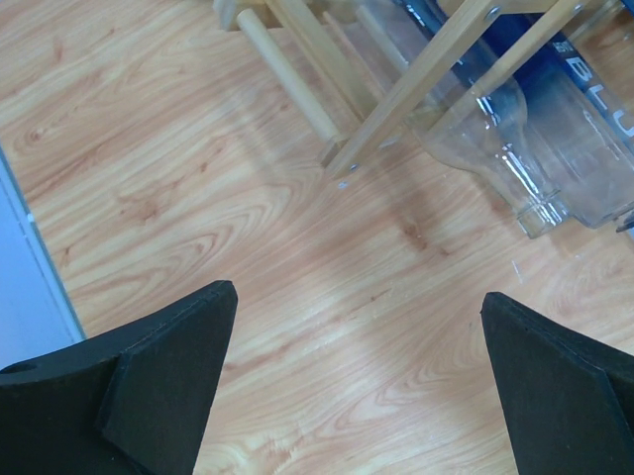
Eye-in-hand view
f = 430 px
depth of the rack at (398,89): 191 mm.
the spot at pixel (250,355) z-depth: 401 mm.
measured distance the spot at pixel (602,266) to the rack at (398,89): 281 mm.
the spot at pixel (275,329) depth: 399 mm.
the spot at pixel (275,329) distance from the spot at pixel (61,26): 380 mm.
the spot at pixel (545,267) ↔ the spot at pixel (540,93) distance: 154 mm.
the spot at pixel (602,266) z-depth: 349 mm.
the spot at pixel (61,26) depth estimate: 464 mm.
